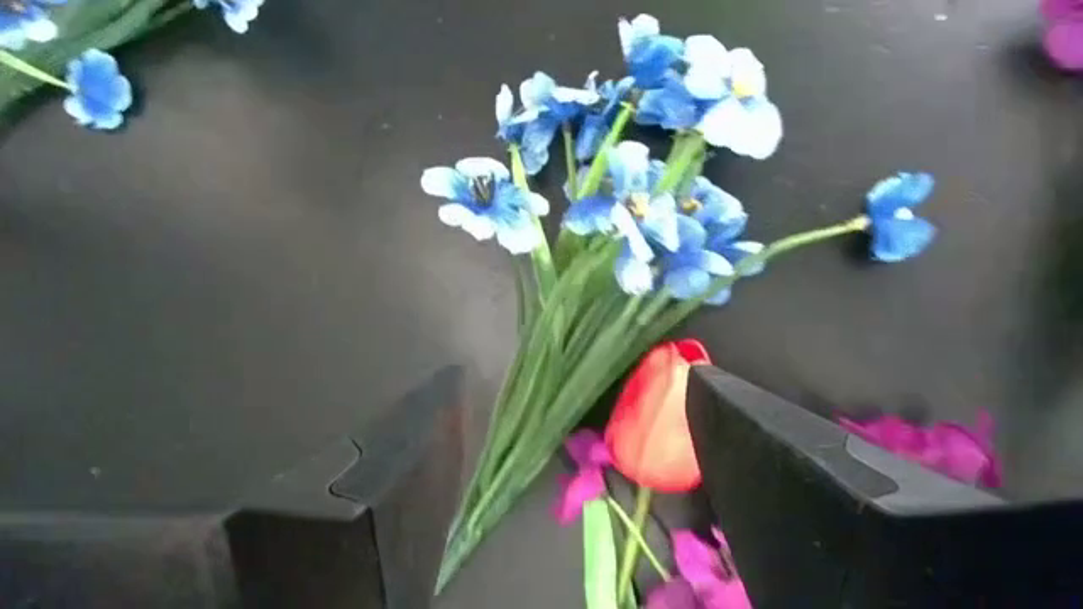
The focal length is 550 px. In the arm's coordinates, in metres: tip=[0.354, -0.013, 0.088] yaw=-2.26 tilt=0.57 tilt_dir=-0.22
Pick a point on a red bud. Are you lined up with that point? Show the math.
Red bud: pixel (654, 415)
Where the gripper would land: (632, 386)
Error right in the image: about 0.008 m
Error up in the image: about -0.009 m
Image right, in the arm's axes = (cos(yaw), sin(yaw)) = (cos(-2.26), sin(-2.26)) = (-0.636, -0.772)
Image up, in the arm's axes = (-sin(yaw), cos(yaw)) = (0.772, -0.636)
Move = error right * image right + error up * image up = 0.008 * (-0.636, -0.772) + (-0.009) * (0.772, -0.636) = (-0.012, 0.000) m
Goal = tip + move = (0.354, -0.013) + (-0.012, 0.000) = (0.342, -0.013) m
Distance to move = sqrt((-0.012)^2 + 0.000^2) = 0.012 m
Lined up (within 0.02 m)? 0.012 < 0.02, so yes
